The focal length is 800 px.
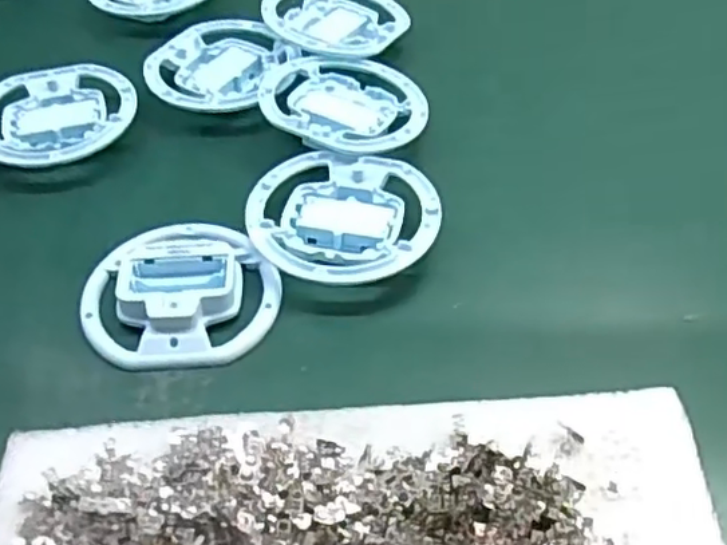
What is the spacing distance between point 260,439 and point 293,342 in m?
0.071

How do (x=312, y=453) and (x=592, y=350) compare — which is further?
(x=592, y=350)

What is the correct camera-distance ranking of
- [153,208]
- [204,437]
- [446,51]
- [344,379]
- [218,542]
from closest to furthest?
[218,542], [204,437], [344,379], [153,208], [446,51]

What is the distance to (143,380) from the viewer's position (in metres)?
0.395

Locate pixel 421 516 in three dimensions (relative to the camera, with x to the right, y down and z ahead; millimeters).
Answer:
(22, 94, 307)

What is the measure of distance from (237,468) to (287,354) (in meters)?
0.078

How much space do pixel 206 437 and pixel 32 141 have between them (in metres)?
0.267

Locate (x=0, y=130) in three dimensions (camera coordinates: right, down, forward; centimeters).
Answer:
(-23.9, -9.3, 51.6)

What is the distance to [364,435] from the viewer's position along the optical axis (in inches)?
13.99

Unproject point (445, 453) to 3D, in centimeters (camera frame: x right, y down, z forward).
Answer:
(3.5, 7.8, 34.6)

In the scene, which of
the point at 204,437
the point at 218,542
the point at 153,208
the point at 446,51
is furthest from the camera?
the point at 446,51

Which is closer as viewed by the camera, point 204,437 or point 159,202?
point 204,437

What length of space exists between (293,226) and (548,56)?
0.319 m

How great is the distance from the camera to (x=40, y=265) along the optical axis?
0.445m

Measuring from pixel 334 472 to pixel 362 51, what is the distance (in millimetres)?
339

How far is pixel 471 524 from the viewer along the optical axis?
0.306 metres

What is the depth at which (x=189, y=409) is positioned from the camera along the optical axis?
0.377 m

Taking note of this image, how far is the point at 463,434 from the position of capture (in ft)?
1.163

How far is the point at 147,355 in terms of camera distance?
1.307 feet

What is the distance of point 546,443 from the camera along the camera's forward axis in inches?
13.99

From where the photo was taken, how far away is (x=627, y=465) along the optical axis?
1.158 ft

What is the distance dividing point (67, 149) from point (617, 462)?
36.9cm

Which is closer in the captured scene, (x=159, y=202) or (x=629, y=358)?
(x=629, y=358)
